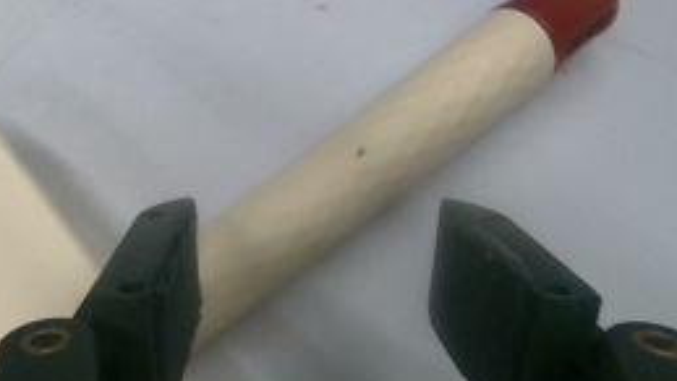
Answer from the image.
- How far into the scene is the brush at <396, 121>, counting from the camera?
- 13.9cm.
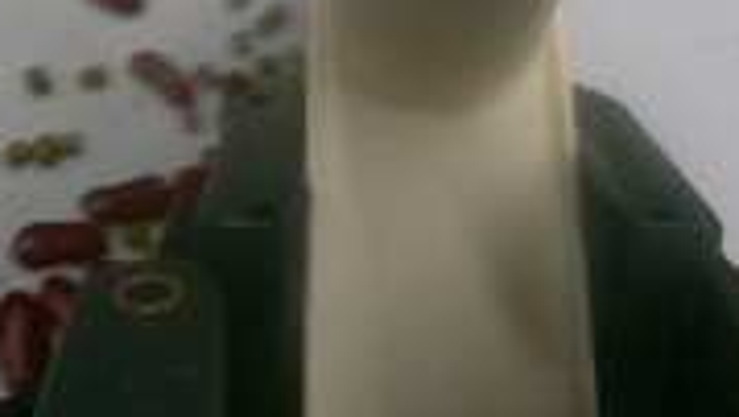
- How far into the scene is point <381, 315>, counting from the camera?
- 8.4cm.
